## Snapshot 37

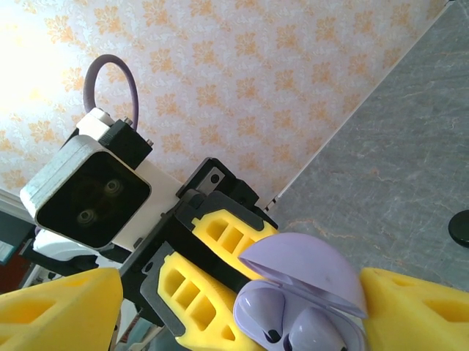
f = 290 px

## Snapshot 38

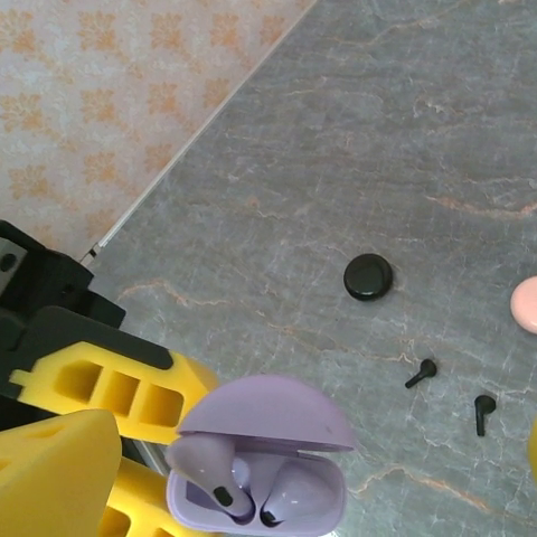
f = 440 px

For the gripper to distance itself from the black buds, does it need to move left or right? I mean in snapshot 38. left
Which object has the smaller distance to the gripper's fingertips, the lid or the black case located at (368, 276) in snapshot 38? lid
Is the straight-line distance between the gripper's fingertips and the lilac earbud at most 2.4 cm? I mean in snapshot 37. yes
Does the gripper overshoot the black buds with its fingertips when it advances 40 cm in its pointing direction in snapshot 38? yes
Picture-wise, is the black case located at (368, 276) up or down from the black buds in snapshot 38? up
